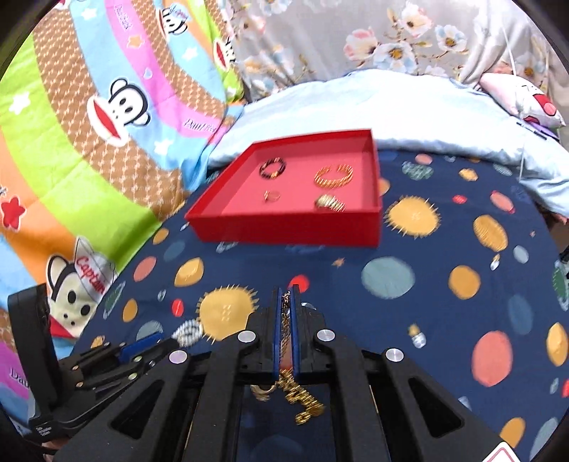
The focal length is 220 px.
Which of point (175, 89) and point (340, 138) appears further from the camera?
point (175, 89)

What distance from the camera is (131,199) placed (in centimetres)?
36.9

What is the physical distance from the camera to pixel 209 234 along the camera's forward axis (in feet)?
0.930

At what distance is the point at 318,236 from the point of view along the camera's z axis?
0.743 feet

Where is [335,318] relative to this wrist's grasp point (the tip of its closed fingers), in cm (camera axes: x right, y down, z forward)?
(4.1, 3.1, 4.7)

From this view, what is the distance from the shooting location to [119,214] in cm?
33.2

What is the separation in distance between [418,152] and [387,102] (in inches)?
12.62

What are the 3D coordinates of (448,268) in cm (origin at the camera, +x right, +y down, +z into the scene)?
(15.8, 2.9, 17.1)

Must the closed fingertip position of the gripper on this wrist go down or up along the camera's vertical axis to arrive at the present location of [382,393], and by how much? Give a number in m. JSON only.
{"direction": "down", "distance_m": 0.017}

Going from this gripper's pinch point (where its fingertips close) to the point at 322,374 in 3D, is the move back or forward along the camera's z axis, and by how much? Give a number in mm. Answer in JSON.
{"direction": "back", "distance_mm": 65}

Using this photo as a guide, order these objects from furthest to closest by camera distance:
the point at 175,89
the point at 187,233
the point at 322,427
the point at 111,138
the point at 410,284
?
the point at 175,89
the point at 111,138
the point at 187,233
the point at 410,284
the point at 322,427

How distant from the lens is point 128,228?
0.337 metres

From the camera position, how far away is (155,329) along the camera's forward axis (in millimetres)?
211

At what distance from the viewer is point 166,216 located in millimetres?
418

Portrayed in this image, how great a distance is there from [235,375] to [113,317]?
310 mm

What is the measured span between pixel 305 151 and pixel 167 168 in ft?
1.112

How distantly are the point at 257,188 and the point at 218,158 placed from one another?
0.187 metres

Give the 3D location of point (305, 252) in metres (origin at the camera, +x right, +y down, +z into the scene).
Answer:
(0.022, 0.014, 0.237)

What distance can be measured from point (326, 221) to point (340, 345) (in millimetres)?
149

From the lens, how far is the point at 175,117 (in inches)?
21.03

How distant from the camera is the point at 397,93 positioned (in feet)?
1.948

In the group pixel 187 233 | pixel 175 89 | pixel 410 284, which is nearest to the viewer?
pixel 410 284

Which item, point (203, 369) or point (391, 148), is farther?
point (391, 148)

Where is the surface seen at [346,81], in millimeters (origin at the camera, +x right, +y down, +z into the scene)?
(289, -754, 826)

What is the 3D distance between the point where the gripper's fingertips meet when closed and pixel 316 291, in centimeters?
7.7

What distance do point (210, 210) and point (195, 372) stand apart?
285 mm

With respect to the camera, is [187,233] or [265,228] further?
[187,233]
